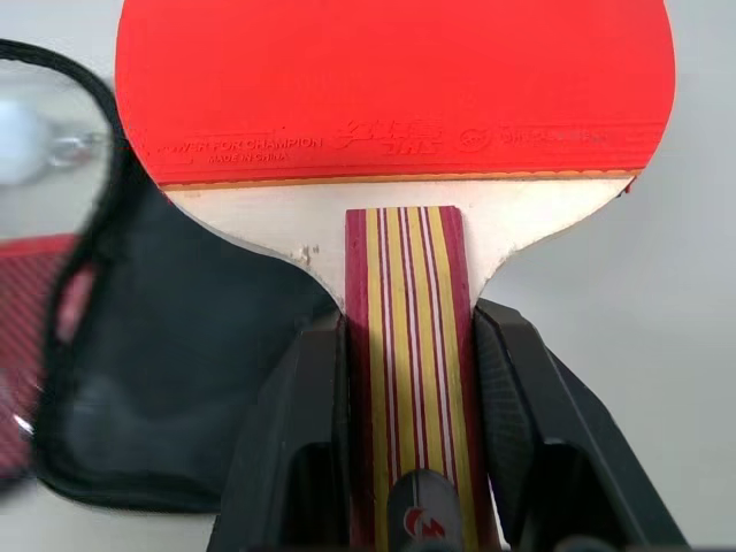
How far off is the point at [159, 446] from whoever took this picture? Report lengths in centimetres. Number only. 18.0
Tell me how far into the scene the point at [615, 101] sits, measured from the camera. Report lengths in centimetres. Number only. 11.1
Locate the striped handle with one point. [403, 378]
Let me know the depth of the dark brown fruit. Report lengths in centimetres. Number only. no dark brown fruit in view
